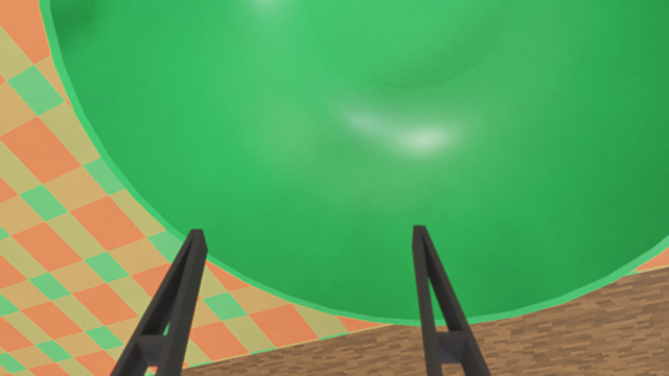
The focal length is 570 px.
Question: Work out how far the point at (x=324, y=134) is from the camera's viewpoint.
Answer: Estimated at 0.219 m.

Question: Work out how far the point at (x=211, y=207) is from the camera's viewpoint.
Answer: Estimated at 0.196 m.

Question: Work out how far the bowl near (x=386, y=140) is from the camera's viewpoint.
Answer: Estimated at 0.219 m.

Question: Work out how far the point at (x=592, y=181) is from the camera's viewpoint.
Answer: Estimated at 0.179 m.

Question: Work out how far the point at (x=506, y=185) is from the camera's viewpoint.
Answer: Estimated at 0.201 m.

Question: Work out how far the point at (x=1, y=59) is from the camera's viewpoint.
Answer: Estimated at 0.244 m.

